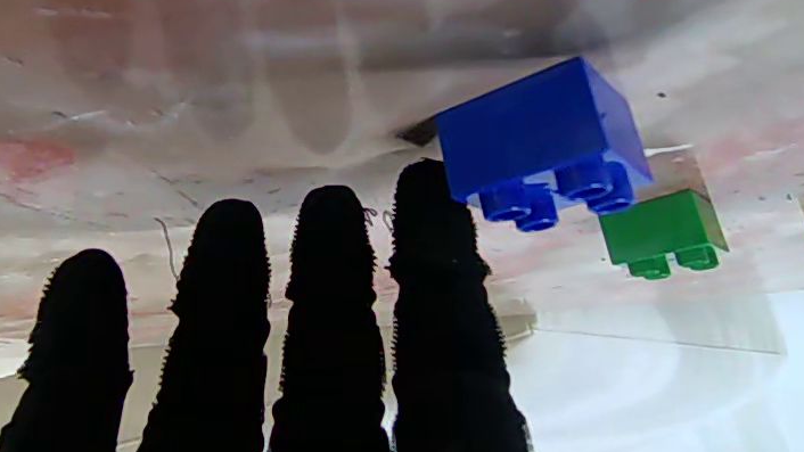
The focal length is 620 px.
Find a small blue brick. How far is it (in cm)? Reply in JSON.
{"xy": [542, 141], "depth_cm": 11.4}
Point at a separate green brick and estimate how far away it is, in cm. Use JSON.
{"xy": [669, 223], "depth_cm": 21.7}
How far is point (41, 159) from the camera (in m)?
0.14
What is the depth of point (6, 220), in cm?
16.8
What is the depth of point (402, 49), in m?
0.11
